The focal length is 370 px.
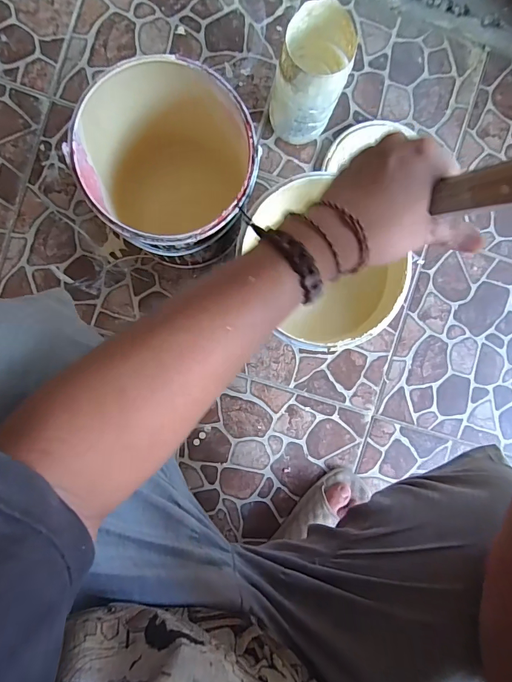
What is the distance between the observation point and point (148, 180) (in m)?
0.528

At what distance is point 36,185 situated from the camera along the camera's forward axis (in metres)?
0.530

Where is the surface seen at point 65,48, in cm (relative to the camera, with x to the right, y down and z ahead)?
(-27.2, -41.9, 52.9)

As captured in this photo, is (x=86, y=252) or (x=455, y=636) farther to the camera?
(x=86, y=252)

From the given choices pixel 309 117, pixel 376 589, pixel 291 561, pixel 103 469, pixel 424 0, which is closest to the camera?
pixel 103 469

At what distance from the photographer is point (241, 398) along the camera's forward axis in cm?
56.3

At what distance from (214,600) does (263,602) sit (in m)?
0.047

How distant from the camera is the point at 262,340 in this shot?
0.223 metres

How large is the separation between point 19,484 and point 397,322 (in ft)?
1.758

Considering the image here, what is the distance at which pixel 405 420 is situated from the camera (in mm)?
581

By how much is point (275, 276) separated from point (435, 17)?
628 mm

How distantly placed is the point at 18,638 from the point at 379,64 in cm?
72.7

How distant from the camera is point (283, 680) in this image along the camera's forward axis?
0.772ft

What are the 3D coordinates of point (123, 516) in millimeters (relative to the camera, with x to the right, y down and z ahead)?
(-94, 125, 264)

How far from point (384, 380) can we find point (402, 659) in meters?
0.375

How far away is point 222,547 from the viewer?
1.163ft

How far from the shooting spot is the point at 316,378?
0.569 metres

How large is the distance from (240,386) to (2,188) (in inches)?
17.52

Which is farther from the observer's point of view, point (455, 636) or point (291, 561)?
point (291, 561)

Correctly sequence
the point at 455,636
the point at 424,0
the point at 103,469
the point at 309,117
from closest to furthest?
the point at 103,469
the point at 455,636
the point at 309,117
the point at 424,0

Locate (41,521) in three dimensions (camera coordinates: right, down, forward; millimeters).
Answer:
(-85, 72, 148)

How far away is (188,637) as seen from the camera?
0.201 meters

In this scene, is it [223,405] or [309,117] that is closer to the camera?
[309,117]
